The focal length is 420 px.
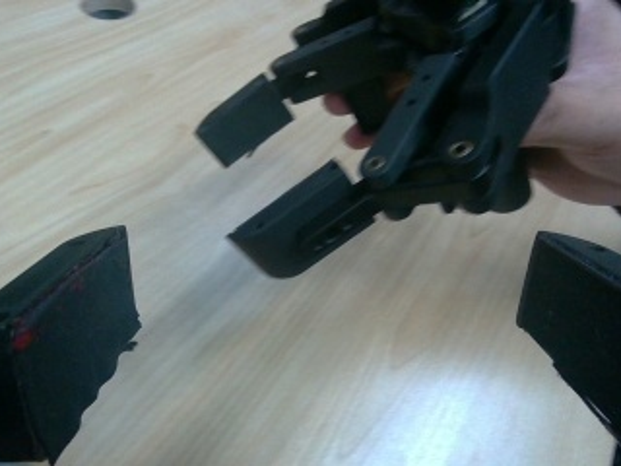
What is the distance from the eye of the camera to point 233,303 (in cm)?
24.7

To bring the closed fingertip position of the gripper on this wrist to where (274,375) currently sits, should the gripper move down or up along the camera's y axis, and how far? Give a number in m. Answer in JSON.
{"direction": "down", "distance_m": 0.070}

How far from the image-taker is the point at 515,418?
0.24 metres

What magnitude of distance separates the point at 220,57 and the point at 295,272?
1.025 ft

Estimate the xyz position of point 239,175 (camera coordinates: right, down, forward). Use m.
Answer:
(-0.052, -0.042, 0.304)

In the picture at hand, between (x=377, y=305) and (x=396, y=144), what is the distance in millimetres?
166

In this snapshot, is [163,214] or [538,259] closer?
[538,259]

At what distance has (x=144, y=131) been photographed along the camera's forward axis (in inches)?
12.17

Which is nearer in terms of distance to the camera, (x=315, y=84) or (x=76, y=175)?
(x=315, y=84)

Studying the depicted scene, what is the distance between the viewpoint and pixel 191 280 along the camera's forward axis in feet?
0.82

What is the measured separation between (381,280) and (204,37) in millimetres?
285

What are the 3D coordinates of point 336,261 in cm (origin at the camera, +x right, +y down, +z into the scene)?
(1.7, 1.9, 28.0)

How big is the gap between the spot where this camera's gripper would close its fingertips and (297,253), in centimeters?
1.5

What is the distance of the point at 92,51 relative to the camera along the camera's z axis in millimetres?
348

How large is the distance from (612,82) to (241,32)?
1.134ft

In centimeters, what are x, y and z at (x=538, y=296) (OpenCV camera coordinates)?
(4.7, 1.3, 8.9)

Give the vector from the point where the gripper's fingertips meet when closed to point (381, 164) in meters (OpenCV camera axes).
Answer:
(0.017, -0.027, 0.006)

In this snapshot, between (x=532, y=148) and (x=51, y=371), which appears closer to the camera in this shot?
(x=51, y=371)

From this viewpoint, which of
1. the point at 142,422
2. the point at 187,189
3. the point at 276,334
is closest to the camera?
the point at 142,422

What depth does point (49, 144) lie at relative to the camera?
0.28m

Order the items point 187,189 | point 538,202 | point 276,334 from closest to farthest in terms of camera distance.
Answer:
point 276,334
point 187,189
point 538,202

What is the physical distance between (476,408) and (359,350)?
73 mm

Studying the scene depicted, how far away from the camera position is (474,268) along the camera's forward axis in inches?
11.89

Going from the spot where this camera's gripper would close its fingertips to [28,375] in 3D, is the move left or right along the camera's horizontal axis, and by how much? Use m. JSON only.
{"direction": "left", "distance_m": 0.043}

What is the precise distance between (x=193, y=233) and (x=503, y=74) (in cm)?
20.1

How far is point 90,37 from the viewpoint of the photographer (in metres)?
0.36

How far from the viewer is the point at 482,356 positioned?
26.4 centimetres
